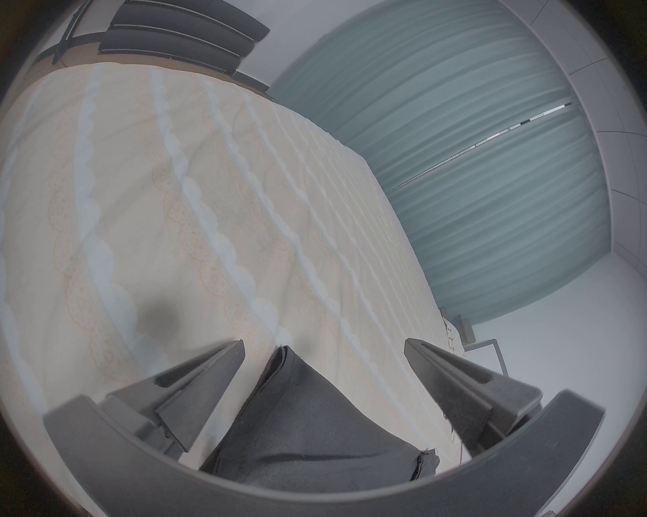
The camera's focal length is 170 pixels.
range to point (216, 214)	12 cm
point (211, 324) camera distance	9 cm
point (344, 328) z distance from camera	19 cm
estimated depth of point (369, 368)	20 cm
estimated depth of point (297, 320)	15 cm
